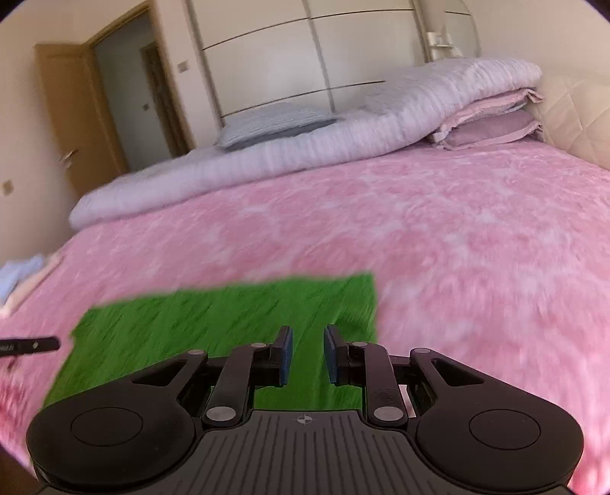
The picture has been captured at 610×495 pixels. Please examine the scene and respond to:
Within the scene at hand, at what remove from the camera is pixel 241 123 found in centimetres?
82.6

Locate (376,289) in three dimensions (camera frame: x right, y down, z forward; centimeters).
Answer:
(7.7, 2.5, 29.7)

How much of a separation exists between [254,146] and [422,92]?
0.488m

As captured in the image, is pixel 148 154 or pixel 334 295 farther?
pixel 148 154

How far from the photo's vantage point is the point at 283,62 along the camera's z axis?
139.1cm

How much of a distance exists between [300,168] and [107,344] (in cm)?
63.1

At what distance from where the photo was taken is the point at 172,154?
6.414ft

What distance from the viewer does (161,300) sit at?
306mm

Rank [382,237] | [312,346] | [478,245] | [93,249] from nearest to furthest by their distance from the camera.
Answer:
1. [312,346]
2. [478,245]
3. [382,237]
4. [93,249]

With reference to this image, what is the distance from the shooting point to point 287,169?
29.35 inches

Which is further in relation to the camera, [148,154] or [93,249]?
[148,154]

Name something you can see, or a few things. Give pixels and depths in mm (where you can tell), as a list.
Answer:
- headboard [572,125]
- wardrobe [305,57]: 1372 mm

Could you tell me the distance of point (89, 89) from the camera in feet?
4.494

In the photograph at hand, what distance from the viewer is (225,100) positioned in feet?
4.994

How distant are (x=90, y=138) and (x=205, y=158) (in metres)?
1.481

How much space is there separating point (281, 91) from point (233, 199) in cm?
118.0

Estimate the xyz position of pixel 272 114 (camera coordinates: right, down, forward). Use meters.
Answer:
(-0.099, -0.479, 0.811)

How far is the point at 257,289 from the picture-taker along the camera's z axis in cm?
28.8
